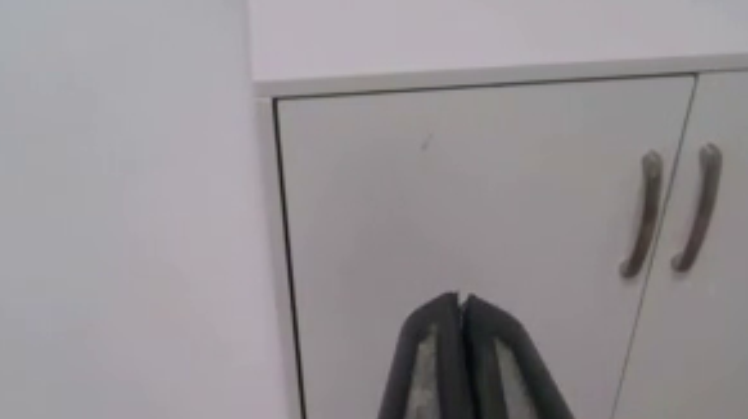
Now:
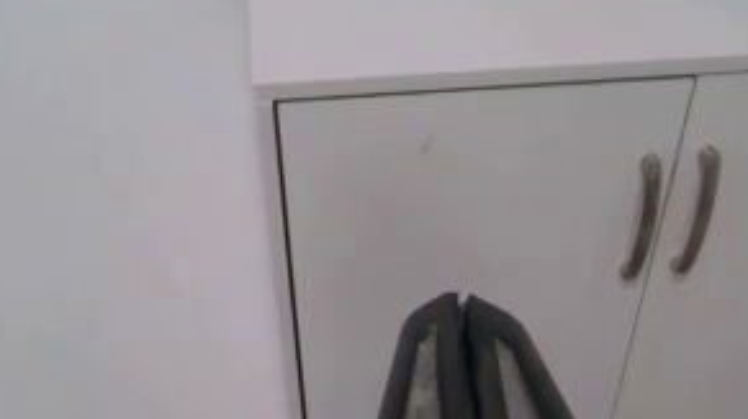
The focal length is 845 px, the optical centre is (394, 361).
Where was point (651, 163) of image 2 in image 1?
[652, 161]
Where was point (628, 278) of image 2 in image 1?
[628, 277]
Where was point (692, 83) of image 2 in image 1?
[694, 81]
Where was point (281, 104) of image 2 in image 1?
[280, 101]
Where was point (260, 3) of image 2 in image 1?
[260, 1]
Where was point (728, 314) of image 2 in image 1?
[729, 314]
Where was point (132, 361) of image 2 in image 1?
[131, 359]
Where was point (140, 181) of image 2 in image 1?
[139, 179]
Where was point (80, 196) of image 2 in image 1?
[79, 194]
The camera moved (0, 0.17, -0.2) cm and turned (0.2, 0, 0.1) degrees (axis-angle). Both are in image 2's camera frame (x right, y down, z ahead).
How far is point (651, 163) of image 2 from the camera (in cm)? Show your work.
Same point in image 1: (652, 161)
Lens distortion: small
With the camera's turn undone = (652, 161) rotated by (-0.2, 0, -0.1) degrees = (651, 164)
Disparity in y = 164 - 163 = 1 px, too small to triangulate
Depth ~ 60.1 cm
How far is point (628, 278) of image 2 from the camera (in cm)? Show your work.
Same point in image 1: (628, 277)
Lens distortion: small
With the camera's turn undone = (628, 277) rotated by (-0.2, 0, -0.1) degrees = (628, 280)
Disparity in y = 280 - 278 = 2 px, too small to triangulate
Depth ~ 67.1 cm
